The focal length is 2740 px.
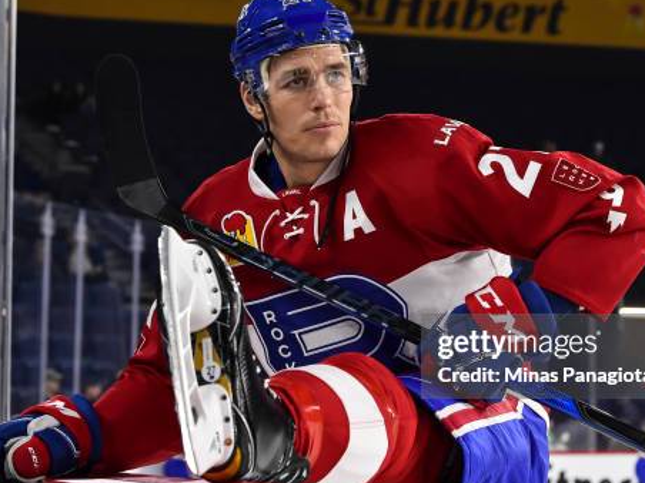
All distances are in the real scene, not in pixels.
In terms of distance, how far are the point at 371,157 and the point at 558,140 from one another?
672 inches

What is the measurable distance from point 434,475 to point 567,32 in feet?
58.2

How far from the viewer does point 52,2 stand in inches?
735

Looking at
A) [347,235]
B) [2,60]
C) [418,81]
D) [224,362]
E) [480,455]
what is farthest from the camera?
[418,81]

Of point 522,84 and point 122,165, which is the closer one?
point 122,165

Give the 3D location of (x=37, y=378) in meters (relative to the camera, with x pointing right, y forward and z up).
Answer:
(-1.06, 10.24, -0.51)

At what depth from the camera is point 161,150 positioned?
1781cm

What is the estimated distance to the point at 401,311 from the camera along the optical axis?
3671 mm

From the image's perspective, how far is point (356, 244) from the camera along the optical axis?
12.0 feet

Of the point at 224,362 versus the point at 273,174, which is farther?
the point at 273,174

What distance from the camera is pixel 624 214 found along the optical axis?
10.9 ft

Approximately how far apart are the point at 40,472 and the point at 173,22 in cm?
1601

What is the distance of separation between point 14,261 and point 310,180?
705 centimetres

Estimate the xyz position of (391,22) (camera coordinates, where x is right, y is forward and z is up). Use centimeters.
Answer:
(52, 2055, 165)

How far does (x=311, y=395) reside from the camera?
2.73 meters

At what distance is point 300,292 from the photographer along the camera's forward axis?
146 inches

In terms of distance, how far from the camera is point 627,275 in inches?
130

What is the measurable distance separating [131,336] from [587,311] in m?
8.00

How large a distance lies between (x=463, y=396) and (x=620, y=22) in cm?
1793

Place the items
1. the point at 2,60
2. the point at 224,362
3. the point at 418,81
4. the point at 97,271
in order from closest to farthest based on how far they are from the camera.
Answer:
the point at 224,362, the point at 2,60, the point at 97,271, the point at 418,81

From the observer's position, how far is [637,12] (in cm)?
2092

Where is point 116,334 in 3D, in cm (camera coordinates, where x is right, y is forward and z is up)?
(-83, 1103, -37)

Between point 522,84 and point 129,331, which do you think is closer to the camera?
point 129,331
